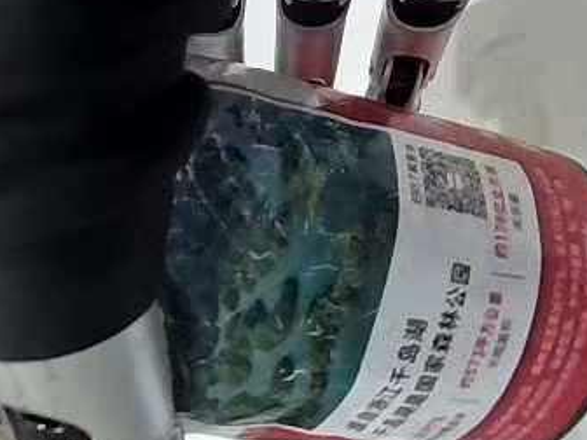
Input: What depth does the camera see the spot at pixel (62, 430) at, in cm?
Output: 5.8 cm.
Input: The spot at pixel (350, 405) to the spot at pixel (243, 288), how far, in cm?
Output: 3.0 cm.
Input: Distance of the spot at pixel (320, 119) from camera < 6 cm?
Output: No.
